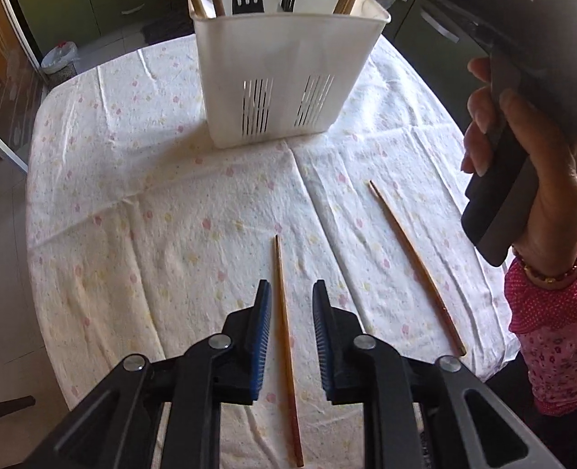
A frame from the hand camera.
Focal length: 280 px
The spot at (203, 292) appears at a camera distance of 23.4 centimetres.
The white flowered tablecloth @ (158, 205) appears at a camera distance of 24.7 centimetres.
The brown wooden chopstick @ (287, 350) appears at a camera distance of 22.8 centimetres.
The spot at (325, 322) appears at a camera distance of 9.1 centimetres.
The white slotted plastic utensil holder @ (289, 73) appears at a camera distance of 19.2 centimetres.
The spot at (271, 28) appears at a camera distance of 14.2 centimetres.
